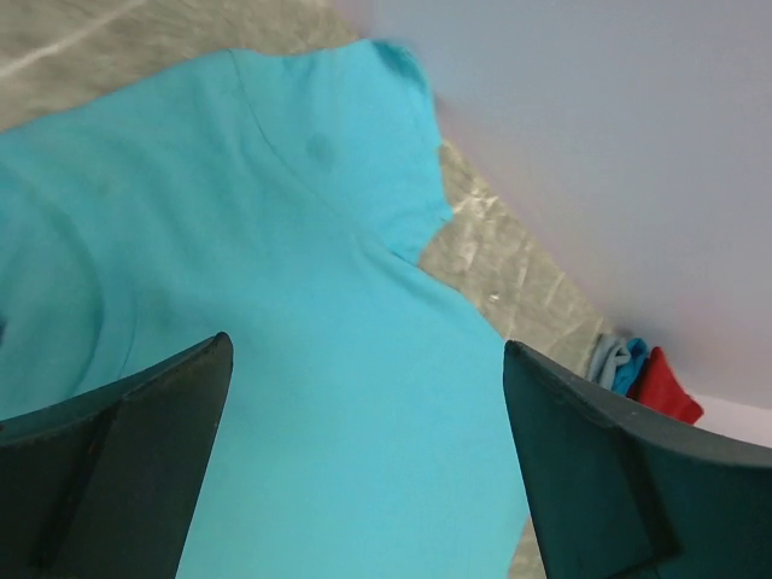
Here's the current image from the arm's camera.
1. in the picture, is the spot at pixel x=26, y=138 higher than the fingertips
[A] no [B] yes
B
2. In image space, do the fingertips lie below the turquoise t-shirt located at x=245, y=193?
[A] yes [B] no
A
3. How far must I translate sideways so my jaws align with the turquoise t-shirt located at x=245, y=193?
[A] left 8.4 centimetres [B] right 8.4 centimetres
A
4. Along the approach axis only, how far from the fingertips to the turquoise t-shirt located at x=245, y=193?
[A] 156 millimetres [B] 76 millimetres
A
